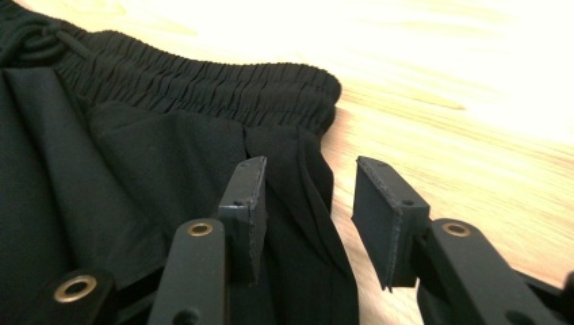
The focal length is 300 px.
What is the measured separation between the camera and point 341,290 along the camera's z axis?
0.769 feet

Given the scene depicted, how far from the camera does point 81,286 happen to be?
0.07 m

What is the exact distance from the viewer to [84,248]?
250mm

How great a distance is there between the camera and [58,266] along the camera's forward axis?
24.5cm

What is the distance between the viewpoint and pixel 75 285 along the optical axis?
70 millimetres

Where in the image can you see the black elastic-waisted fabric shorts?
[137, 155]

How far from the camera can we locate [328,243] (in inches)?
9.54

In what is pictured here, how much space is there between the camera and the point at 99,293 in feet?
0.22

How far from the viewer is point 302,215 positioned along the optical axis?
0.25 m
